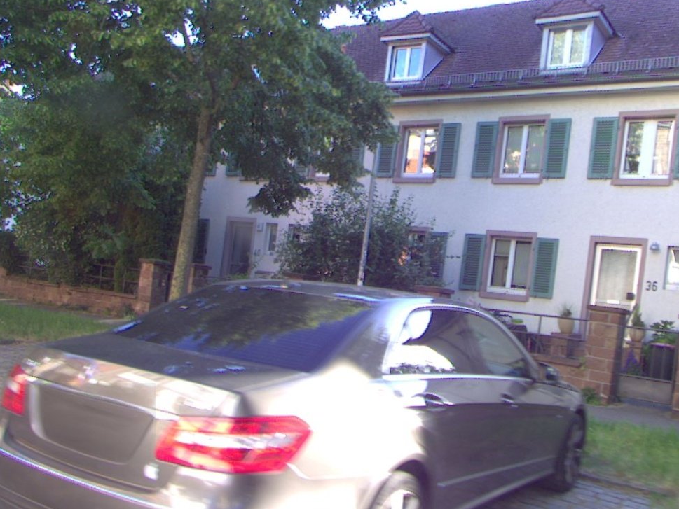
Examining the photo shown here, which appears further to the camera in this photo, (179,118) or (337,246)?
(337,246)

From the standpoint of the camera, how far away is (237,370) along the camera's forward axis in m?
2.89

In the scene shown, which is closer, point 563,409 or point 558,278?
point 563,409

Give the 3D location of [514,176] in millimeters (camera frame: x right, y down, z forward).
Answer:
(4301, -1823, 16786)

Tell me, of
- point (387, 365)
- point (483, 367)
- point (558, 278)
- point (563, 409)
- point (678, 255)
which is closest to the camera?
point (387, 365)

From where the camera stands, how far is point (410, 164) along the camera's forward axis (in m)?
21.5

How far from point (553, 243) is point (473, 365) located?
1256 cm

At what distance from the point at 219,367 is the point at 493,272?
14730 millimetres

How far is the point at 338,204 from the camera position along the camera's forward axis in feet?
55.7

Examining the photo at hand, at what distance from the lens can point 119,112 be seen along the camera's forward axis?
1197 centimetres

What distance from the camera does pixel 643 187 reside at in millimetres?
14722

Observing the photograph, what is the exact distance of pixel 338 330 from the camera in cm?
318

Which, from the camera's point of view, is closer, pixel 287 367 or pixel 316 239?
pixel 287 367

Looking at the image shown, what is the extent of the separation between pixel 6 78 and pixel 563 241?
11288 mm

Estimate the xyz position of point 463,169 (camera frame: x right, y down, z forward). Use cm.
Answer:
(316, -206, 1746)

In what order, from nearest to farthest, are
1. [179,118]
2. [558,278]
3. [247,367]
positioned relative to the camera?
[247,367] → [179,118] → [558,278]

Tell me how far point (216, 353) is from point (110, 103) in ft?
33.4

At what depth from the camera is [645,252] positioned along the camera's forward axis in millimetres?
14488

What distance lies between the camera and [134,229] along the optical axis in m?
19.0

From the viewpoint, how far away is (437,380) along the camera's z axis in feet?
11.8

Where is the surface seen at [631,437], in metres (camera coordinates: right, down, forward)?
(3.33, 2.01, 7.48)

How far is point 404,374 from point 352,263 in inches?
453

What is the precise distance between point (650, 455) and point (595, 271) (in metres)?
9.19
